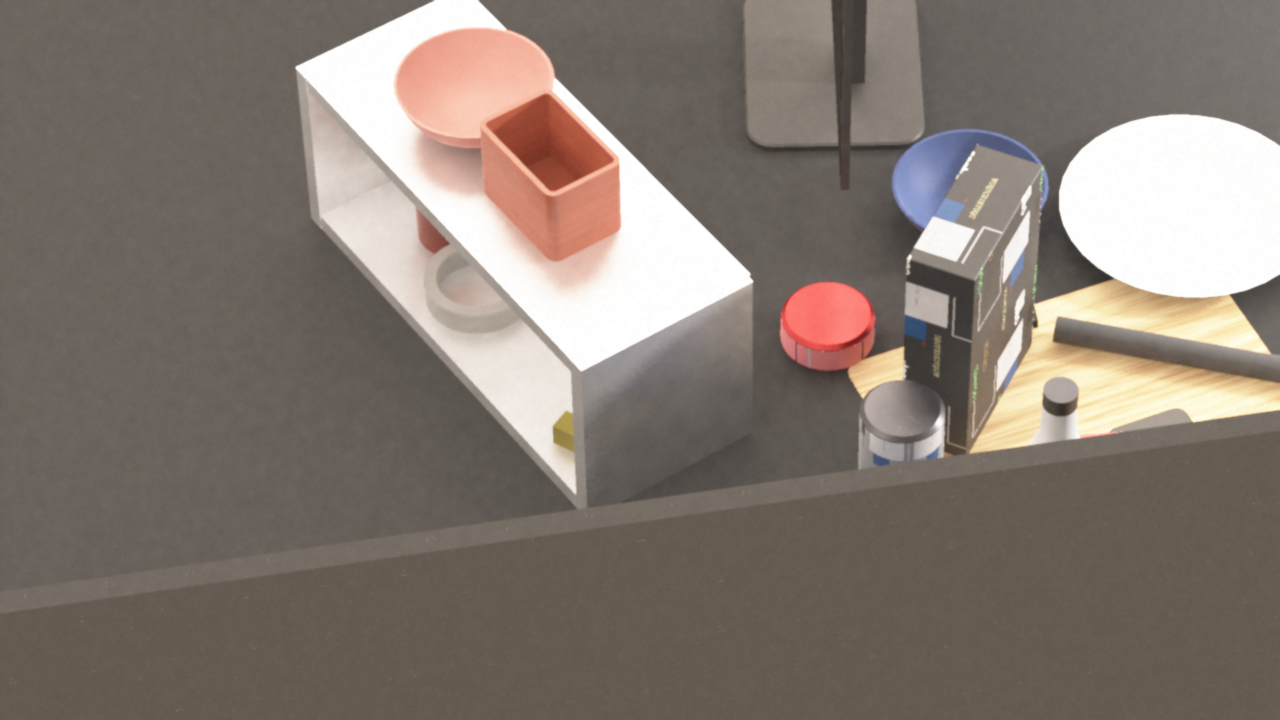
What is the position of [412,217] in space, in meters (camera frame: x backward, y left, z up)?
(-4.206, 0.212, 0.133)

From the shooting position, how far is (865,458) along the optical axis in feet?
12.88

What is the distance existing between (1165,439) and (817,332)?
832 millimetres

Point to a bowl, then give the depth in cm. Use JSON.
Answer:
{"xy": [467, 80], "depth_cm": 406.3}

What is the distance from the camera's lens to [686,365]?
3915 millimetres

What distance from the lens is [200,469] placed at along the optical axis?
4.02 metres

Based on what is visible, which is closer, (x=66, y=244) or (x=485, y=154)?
(x=485, y=154)

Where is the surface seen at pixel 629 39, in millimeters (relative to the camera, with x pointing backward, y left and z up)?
(-4389, 10, 312)

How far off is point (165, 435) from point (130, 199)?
0.999 feet

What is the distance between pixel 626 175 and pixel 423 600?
823mm

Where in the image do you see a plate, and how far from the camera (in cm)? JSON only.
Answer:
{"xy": [1177, 205], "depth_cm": 421.4}

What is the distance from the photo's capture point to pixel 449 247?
13.598 feet

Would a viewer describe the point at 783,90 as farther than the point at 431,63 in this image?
Yes

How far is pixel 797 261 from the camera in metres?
4.18

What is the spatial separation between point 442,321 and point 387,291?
0.07 meters

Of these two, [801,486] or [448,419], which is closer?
[801,486]

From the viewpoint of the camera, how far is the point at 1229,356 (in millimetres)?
4056

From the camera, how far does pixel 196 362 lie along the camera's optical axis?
13.479ft

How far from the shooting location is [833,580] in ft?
10.87
